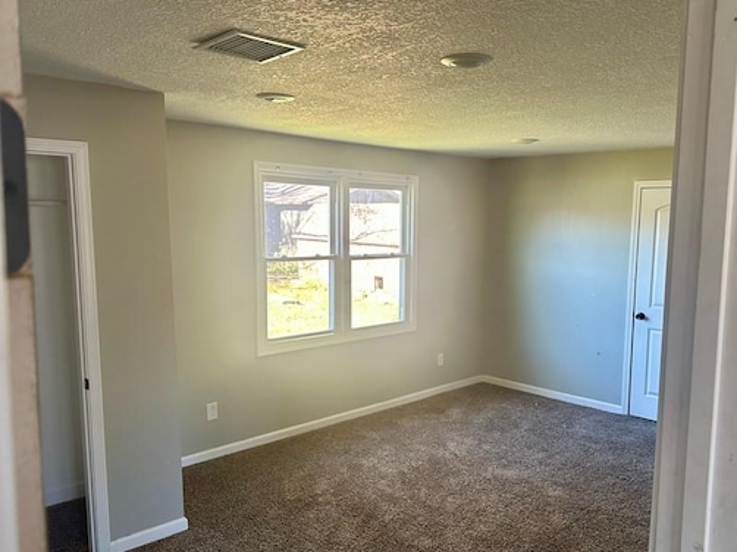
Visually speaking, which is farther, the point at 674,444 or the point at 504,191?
the point at 504,191

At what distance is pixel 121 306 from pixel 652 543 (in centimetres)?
279

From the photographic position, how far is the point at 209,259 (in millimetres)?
4441

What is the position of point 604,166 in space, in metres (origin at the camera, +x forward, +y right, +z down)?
(5.49, 2.08, -0.96)

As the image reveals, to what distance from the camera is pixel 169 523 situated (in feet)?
11.3

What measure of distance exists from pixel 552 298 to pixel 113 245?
13.7 ft

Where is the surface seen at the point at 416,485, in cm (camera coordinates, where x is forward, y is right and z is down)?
(405, 31, 137)

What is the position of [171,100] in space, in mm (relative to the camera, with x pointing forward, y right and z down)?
(3409, -1040, -924)

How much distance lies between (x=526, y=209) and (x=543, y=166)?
1.44 feet

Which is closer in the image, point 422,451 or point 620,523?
point 620,523

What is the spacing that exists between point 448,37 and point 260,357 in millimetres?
3210

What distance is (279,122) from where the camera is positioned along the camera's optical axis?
13.5ft

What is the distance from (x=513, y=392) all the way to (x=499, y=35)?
4.66 m

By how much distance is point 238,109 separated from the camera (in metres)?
3.63

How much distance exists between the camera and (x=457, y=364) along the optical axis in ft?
20.9

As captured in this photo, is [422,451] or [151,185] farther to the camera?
[422,451]

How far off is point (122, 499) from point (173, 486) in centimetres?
28

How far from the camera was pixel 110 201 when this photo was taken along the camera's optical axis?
3.11m

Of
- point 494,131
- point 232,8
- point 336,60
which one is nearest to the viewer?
point 232,8

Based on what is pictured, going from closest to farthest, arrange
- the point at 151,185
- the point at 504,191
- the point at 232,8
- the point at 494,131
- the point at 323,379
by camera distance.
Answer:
the point at 232,8 → the point at 151,185 → the point at 494,131 → the point at 323,379 → the point at 504,191

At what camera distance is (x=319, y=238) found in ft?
16.7

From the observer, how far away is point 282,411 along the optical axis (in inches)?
194

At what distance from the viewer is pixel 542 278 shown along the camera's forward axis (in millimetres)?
6040
